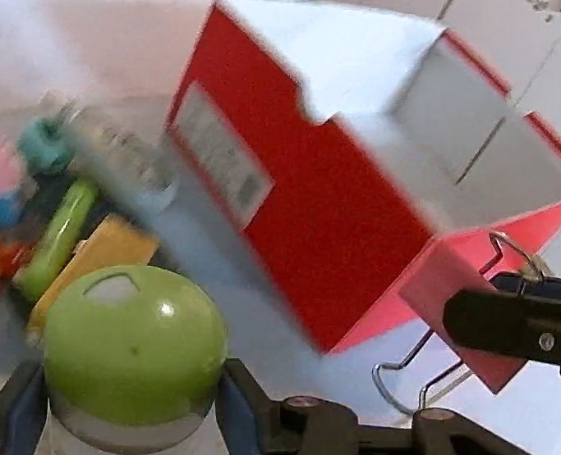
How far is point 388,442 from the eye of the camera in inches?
3.92

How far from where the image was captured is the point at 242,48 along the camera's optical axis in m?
0.370

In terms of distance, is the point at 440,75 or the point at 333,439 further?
the point at 440,75

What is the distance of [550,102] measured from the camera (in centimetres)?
186.6

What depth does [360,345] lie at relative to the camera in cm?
38.8

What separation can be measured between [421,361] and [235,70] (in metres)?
0.226

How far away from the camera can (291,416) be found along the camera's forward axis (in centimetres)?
10.8

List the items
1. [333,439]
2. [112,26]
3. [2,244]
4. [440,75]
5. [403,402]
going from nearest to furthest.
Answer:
[333,439] → [2,244] → [403,402] → [112,26] → [440,75]

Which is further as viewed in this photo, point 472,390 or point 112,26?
point 112,26

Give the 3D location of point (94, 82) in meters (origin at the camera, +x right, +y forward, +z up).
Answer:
(-0.141, 0.453, 0.114)

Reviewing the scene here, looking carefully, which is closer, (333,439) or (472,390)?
(333,439)

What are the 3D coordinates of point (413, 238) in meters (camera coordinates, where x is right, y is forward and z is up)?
(0.066, 0.301, -0.005)

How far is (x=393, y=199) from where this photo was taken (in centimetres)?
30.7

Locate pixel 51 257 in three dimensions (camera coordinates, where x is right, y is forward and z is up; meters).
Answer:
(-0.116, 0.297, -0.016)

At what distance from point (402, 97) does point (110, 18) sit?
0.964 ft

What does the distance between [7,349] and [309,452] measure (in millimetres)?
230

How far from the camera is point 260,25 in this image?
1.411 ft

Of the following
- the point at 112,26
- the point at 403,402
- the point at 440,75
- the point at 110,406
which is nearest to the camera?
the point at 110,406

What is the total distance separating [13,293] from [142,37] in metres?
0.316

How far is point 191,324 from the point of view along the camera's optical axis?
0.431 ft

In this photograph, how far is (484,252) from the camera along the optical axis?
34.9 centimetres

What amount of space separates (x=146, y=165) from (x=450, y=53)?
33.2cm

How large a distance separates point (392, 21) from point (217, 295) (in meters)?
0.302
